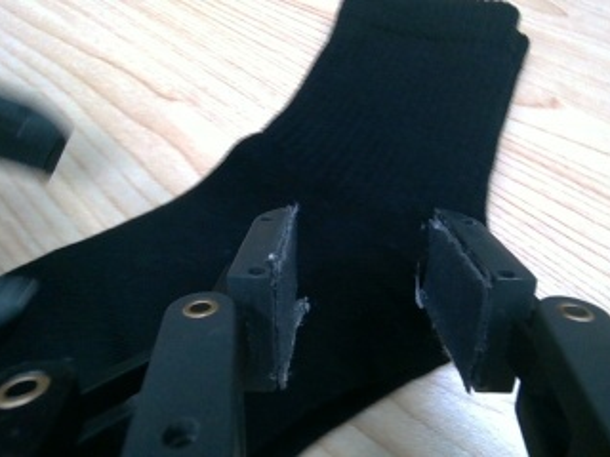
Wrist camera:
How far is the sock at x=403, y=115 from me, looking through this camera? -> approx. 0.157 metres
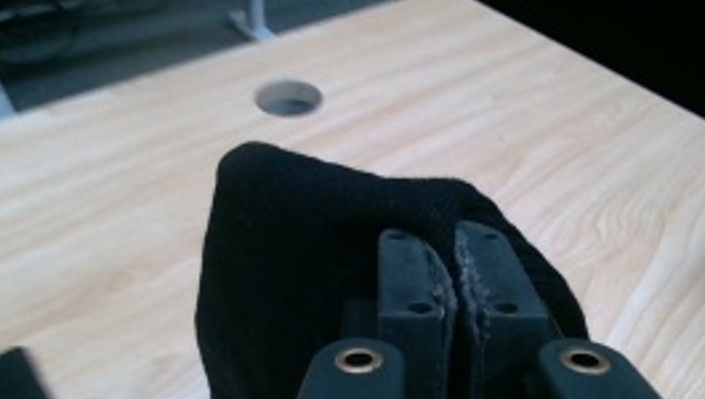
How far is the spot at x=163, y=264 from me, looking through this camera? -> approx. 0.314 metres
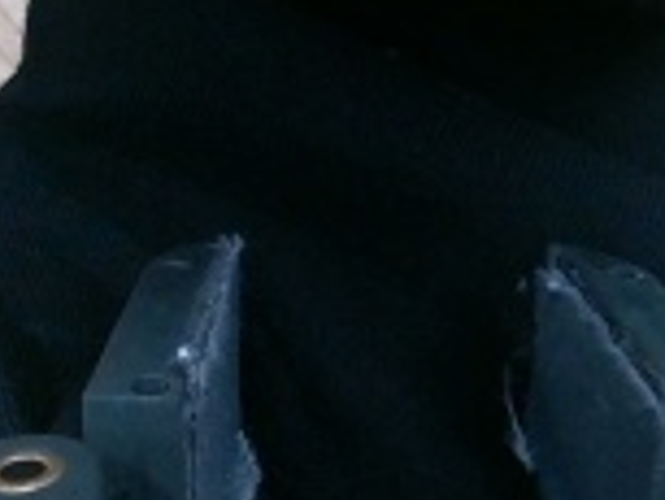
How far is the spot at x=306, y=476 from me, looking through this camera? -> approx. 0.095 metres
